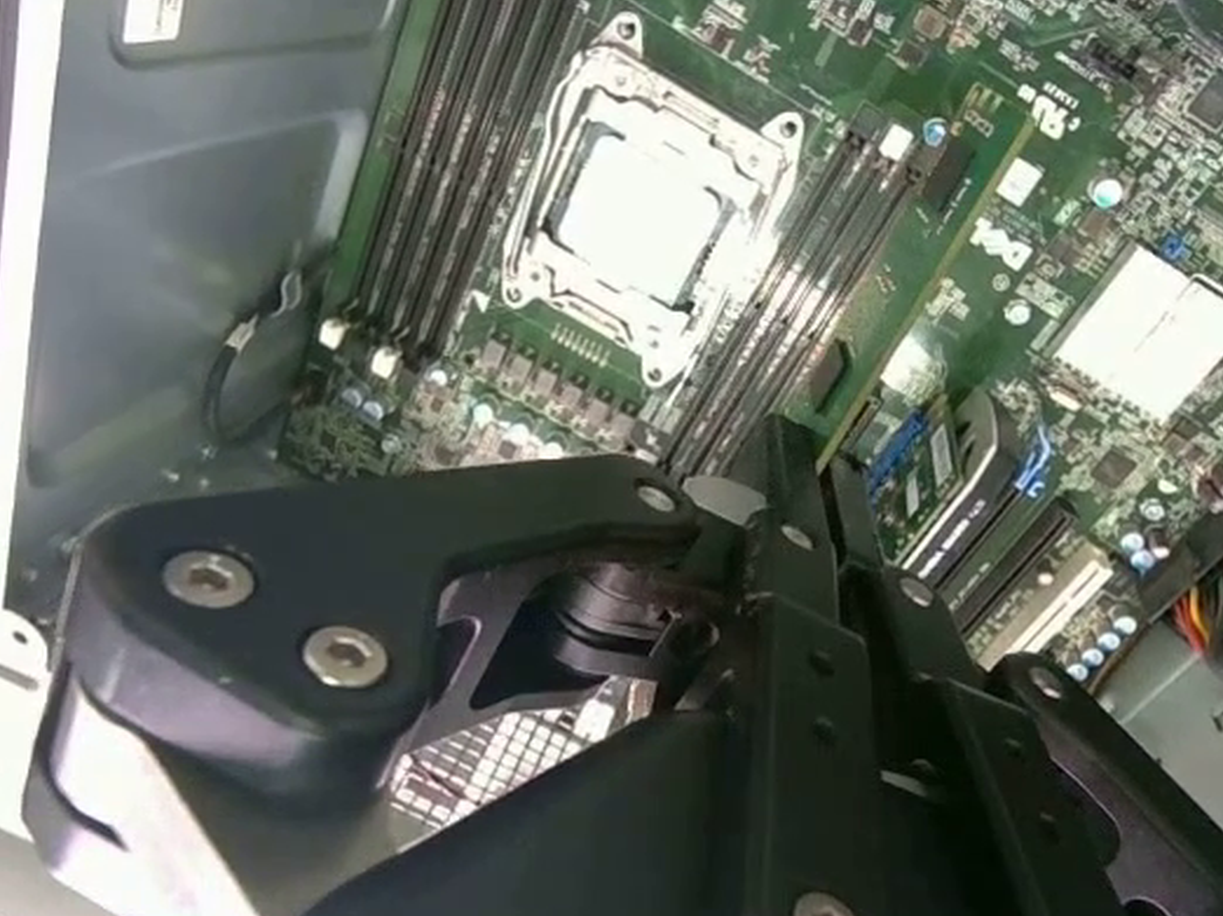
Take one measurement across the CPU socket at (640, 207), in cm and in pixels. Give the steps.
True size ≈ 8.3 cm
Edge pixels: (574, 317), (706, 101)
Size in pixels = √((706 - 574)² + (317 - 101)²) = 253 px
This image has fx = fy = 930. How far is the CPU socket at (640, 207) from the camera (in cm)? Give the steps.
Depth = focal length · true size / size in pixels = 930 · 8.3 / 253 = 30.5 cm
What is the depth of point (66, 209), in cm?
19.2
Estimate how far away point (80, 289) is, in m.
0.211
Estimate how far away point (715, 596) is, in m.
0.117
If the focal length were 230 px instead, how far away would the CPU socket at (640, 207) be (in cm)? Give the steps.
Depth = focal length · true size / size in pixels = 230 · 8.3 / 253 = 7.5 cm
